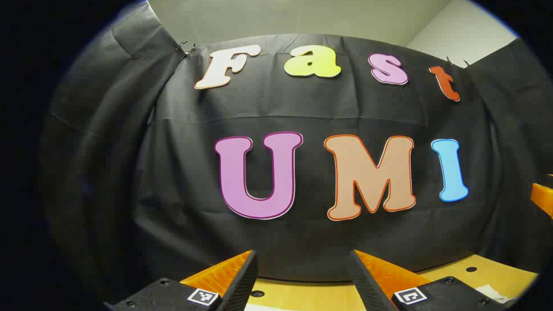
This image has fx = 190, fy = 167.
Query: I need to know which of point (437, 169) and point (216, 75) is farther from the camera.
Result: point (216, 75)
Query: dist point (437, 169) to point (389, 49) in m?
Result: 0.766 m
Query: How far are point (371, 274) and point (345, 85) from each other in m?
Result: 0.747 m
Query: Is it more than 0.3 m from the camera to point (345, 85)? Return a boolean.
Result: true
